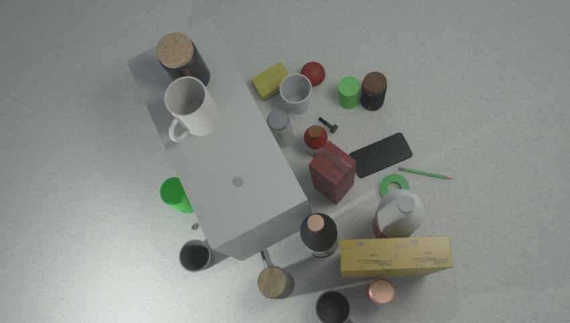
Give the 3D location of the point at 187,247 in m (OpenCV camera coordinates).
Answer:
(-0.227, 0.200, 1.128)

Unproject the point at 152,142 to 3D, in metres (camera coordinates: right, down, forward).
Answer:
(-0.352, -0.049, 1.282)

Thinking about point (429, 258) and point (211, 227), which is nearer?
point (429, 258)

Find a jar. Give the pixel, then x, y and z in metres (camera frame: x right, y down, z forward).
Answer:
(275, 282), at (-0.019, 0.251, 0.998)

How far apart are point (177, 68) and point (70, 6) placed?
0.756 meters

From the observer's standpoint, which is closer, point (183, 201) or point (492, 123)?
point (183, 201)

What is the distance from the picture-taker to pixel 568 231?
3.628 feet

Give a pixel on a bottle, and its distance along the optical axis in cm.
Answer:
[319,235], 92.4 cm

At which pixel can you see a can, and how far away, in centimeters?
(380,291), 98.7 centimeters

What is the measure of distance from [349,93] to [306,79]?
11.0 centimetres

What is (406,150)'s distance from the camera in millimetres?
1191

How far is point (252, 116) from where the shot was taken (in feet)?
3.176

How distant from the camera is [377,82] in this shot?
1135mm

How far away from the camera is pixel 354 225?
1.163 meters

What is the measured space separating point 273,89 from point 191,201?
1.443 ft

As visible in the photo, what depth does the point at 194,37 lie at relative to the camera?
1034mm

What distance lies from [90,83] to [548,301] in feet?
4.196

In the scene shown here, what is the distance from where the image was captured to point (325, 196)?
1179 millimetres

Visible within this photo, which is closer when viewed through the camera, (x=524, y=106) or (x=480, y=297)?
(x=480, y=297)

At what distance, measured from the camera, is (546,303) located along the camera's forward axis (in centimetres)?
106.9
